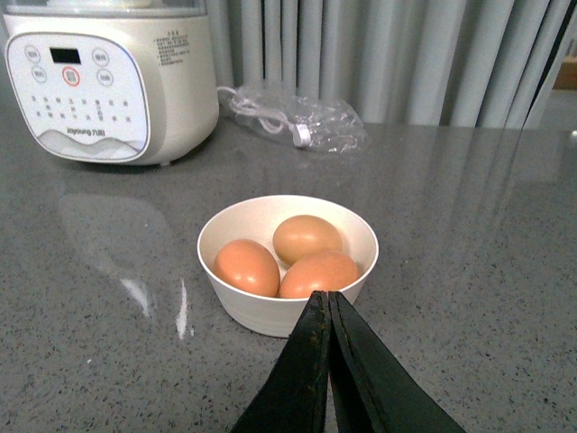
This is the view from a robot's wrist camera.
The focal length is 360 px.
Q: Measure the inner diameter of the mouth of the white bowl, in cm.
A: 11.1
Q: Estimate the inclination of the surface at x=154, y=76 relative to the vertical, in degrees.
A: 4
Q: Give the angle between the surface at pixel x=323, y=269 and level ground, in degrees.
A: 7
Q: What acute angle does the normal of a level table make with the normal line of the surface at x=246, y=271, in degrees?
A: 20
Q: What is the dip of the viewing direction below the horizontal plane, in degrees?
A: 31
